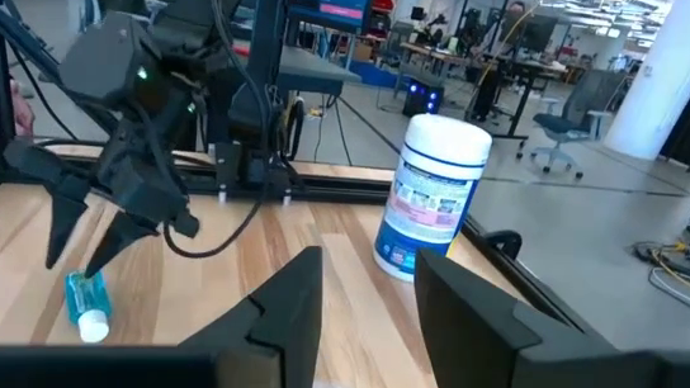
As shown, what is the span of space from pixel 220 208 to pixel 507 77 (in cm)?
517.4

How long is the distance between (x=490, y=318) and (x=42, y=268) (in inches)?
20.43

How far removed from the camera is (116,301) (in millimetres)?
423

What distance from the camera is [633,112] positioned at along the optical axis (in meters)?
5.413

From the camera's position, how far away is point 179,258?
0.509 metres

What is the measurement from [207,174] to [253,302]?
2.179ft

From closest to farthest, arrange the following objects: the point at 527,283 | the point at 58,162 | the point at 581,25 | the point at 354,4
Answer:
the point at 58,162 < the point at 527,283 < the point at 354,4 < the point at 581,25

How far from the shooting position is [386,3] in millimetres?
5435

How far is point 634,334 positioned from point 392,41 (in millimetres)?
4457

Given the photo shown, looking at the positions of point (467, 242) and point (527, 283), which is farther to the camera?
point (467, 242)

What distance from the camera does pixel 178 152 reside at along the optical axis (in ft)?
2.533

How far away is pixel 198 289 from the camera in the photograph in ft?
1.534

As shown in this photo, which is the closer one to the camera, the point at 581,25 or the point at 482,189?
the point at 482,189

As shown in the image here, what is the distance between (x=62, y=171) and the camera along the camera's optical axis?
0.342 metres

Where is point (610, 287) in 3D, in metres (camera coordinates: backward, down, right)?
(-2.587, 0.574, 1.633)

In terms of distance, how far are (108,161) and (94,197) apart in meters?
0.274

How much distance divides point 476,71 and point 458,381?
5704mm

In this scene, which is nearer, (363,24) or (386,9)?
(363,24)

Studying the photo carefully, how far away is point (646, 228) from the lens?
11.930 ft

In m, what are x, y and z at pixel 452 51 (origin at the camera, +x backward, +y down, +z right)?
(-5.286, -1.814, 1.355)

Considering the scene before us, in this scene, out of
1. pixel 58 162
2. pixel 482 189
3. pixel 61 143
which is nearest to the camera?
pixel 58 162

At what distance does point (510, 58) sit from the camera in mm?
4920

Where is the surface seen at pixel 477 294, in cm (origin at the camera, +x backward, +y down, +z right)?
(-7.7, 1.9, 2.4)
